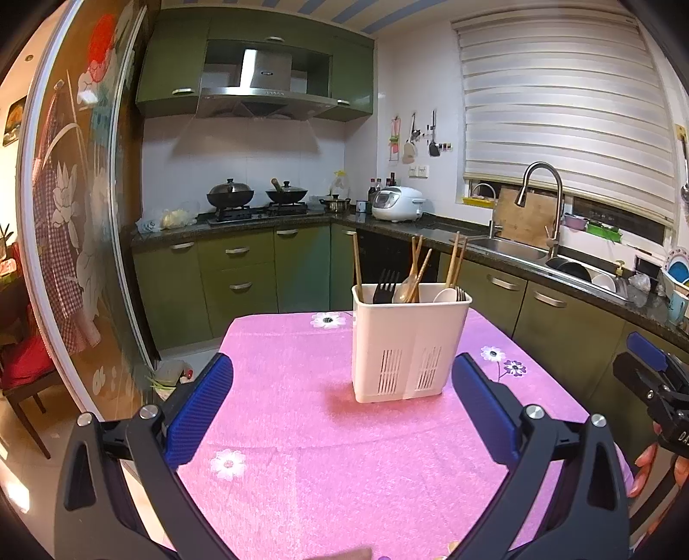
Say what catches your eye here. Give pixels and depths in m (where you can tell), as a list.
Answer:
- white spoon (445, 295): 0.336 m
- wooden spoon (404, 290): 0.336 m
- white holder (410, 345): 0.306 m
- pink cloth (302, 452): 0.260 m
- rice cooker (397, 203): 1.444 m
- sink (508, 248)

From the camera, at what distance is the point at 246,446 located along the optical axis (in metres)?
0.260

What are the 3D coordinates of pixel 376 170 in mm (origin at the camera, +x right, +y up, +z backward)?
(271, 880, -1939)

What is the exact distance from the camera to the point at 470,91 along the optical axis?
123.5 centimetres

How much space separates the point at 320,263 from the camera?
1807 mm

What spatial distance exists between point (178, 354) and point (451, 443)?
1.678m

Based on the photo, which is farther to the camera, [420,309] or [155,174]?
[155,174]

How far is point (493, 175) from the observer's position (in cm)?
130.6

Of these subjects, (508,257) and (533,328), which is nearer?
(533,328)

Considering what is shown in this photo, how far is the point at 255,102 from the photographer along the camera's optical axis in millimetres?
1386

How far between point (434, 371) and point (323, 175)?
215.6 centimetres

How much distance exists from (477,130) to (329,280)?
1454mm

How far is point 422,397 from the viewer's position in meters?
0.350

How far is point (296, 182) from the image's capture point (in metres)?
2.075

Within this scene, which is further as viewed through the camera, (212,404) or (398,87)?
(398,87)

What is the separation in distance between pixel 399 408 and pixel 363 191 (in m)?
1.990

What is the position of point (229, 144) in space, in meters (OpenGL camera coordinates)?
(-0.847, 1.038, -1.676)

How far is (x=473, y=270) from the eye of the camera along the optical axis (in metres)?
0.925
